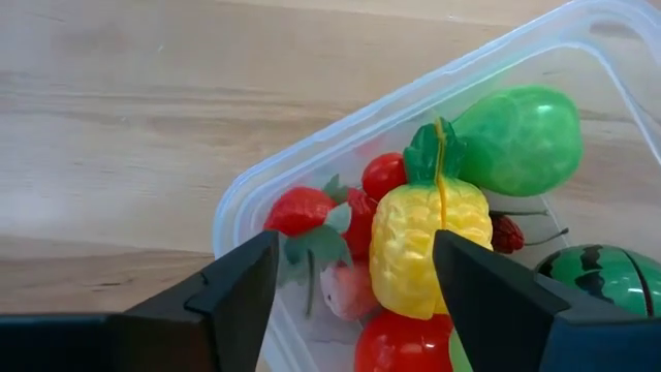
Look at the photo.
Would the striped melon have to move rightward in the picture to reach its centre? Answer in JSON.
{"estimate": "no"}
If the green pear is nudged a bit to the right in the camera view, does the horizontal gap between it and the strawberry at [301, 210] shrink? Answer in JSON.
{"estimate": "no"}
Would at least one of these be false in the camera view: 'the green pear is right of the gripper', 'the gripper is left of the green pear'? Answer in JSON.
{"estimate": "no"}
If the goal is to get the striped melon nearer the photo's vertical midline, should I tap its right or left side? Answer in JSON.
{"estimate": "right"}
